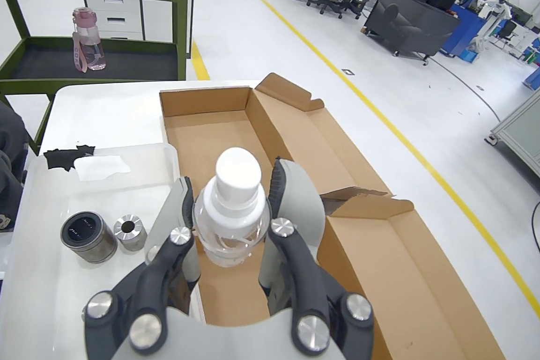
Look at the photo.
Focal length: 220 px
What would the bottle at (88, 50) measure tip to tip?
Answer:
0.220 m.
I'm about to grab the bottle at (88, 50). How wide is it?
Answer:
0.093 m.
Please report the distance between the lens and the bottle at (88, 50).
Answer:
0.836 m.
